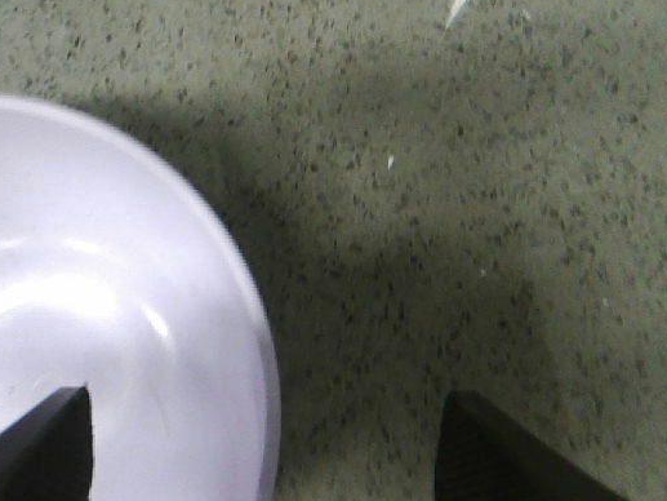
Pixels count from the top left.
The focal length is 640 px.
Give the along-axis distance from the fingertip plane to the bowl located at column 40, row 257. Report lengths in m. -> 0.071 m
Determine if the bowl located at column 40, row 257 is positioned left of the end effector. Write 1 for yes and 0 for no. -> 1
